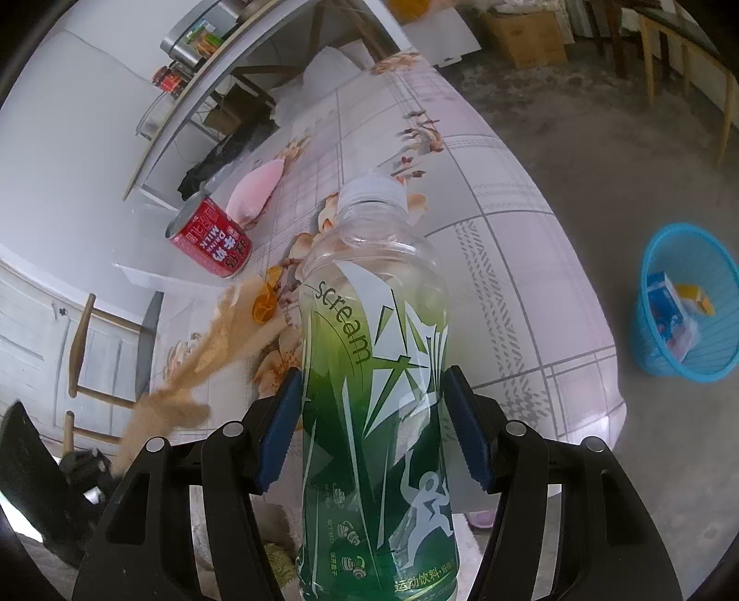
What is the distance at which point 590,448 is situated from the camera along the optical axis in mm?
60

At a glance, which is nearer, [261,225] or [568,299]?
[568,299]

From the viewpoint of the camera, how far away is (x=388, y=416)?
94 mm

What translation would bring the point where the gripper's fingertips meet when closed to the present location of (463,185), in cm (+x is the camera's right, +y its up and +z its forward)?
(5.6, 11.5, 4.0)

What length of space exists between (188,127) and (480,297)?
5.922 ft

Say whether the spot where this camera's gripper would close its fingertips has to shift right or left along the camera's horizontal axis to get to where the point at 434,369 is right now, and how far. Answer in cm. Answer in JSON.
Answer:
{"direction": "right", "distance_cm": 2.2}

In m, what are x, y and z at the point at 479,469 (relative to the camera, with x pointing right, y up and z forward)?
(0.031, -0.049, 0.071)

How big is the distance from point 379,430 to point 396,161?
0.20 metres

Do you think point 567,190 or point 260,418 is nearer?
point 260,418

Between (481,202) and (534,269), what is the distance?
0.06 metres

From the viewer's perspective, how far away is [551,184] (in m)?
0.58

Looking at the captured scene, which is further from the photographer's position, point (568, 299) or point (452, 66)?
point (452, 66)

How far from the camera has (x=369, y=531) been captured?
0.242ft

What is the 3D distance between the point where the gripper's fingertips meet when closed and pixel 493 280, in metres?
0.08

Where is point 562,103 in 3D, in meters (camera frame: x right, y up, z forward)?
(0.639, 0.693, 0.636)

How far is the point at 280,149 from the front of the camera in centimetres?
36.8

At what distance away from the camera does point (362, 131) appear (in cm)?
25.9

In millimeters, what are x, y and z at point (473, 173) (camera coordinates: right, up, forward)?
(65, 88, 170)

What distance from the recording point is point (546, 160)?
616mm

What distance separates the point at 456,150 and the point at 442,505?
21.8cm

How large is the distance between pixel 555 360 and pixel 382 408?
0.263 ft

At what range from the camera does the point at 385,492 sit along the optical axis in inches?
3.20

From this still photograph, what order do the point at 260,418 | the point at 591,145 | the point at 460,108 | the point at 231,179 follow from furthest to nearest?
the point at 591,145, the point at 231,179, the point at 460,108, the point at 260,418

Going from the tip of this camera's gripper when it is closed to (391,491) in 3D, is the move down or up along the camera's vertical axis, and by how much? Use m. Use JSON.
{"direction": "down", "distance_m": 0.027}

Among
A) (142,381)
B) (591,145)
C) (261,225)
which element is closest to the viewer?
(261,225)

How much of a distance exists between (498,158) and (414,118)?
100mm

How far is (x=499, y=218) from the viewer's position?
0.15 m
